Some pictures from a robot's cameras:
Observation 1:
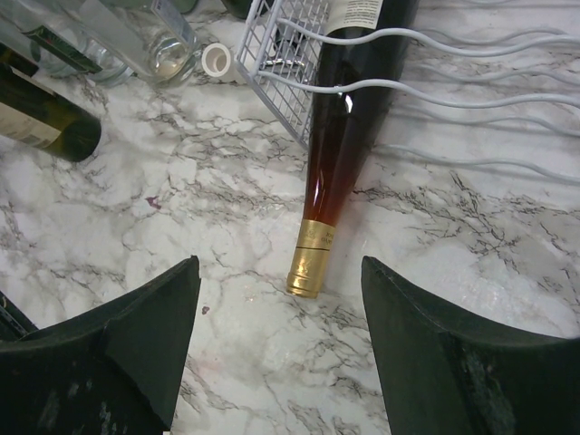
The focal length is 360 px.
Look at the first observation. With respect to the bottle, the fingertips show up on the right side of the frame.
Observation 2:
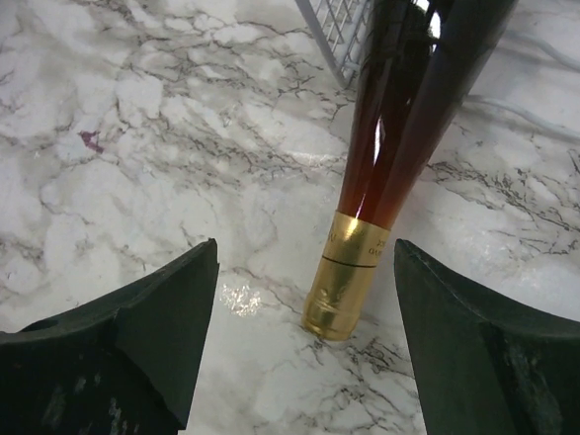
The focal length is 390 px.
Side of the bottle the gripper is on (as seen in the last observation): left
